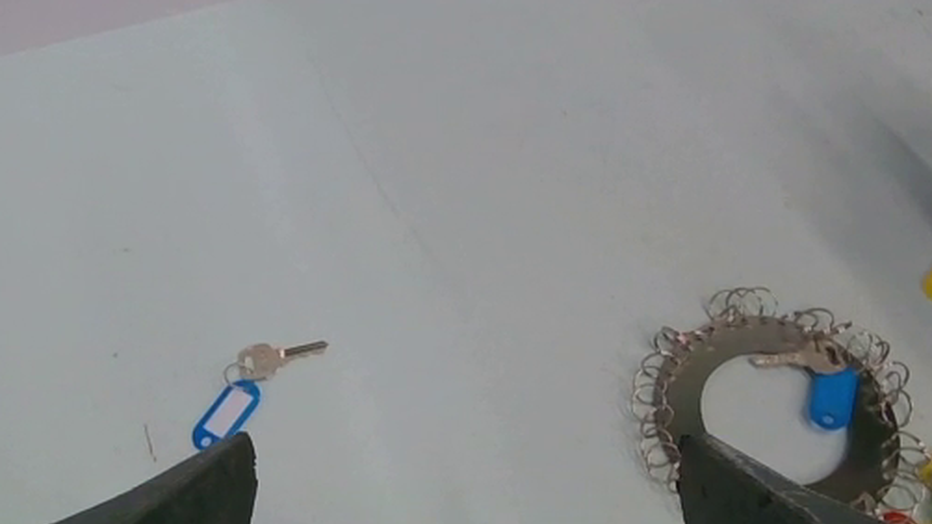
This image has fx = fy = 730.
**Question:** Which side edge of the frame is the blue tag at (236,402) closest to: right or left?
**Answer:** left

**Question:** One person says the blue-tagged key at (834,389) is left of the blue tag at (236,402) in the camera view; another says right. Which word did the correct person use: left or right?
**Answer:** right

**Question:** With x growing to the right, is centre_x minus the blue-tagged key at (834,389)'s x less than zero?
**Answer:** yes

